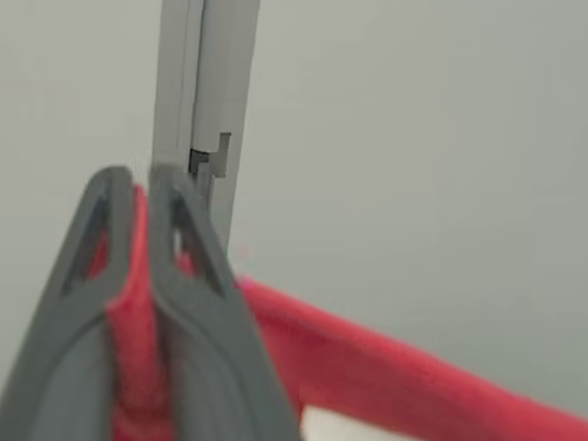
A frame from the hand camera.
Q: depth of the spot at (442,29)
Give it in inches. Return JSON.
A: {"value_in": 21.3}
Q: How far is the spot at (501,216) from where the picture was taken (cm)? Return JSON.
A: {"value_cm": 65.4}
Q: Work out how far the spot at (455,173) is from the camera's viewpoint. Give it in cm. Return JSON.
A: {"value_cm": 60.8}
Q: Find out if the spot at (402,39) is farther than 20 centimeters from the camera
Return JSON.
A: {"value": true}
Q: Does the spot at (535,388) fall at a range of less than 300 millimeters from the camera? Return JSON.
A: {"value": false}
